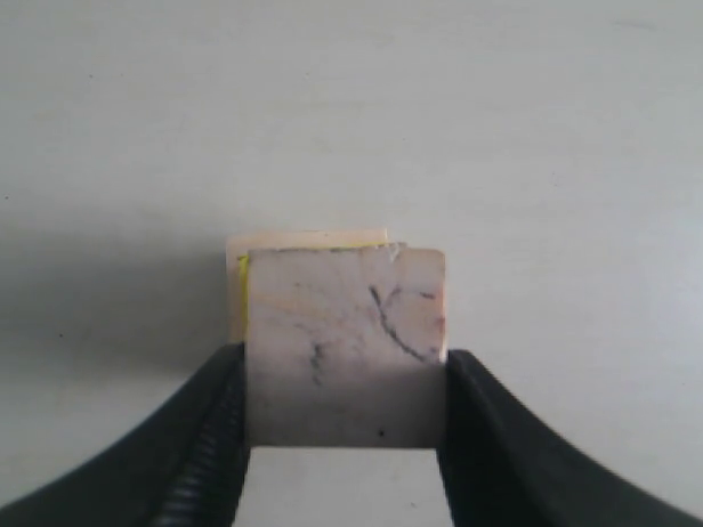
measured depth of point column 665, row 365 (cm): 38.7
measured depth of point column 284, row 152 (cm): 36.0
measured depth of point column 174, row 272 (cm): 34.5
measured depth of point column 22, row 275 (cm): 33.2
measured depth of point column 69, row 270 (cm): 33.6
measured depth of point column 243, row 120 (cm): 35.8
